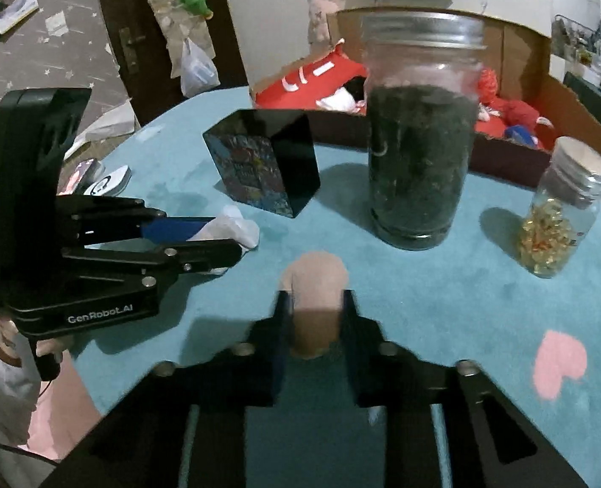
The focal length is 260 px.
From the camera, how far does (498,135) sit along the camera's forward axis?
20.4 cm

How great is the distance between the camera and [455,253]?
0.444 ft

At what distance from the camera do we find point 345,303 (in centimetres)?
10.9

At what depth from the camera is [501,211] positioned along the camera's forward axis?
14.6 centimetres

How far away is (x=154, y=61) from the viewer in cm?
88.7

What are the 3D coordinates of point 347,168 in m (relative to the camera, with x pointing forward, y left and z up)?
(0.209, -0.038, 0.063)

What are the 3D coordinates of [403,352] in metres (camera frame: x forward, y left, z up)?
(0.075, -0.033, -0.035)

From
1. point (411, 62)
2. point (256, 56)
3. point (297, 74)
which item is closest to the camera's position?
point (411, 62)

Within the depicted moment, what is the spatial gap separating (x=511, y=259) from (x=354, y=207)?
11.2 cm

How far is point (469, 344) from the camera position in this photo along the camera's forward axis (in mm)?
100

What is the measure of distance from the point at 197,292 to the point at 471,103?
178 mm

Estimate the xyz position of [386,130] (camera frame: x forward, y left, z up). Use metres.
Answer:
(0.103, -0.037, 0.049)

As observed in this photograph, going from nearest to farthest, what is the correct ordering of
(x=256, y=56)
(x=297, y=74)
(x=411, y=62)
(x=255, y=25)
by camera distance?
(x=411, y=62)
(x=297, y=74)
(x=255, y=25)
(x=256, y=56)

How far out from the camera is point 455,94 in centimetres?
7.6

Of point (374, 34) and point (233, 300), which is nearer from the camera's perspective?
point (374, 34)

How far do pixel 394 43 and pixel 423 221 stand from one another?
88mm

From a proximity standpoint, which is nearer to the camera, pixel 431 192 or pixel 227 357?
pixel 227 357

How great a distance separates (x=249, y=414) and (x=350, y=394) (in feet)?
0.154

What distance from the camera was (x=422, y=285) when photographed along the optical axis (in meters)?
0.128

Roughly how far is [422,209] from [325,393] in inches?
3.93

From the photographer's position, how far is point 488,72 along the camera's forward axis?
219 millimetres

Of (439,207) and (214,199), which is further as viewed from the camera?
(214,199)

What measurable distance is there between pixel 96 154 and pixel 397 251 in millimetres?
1161
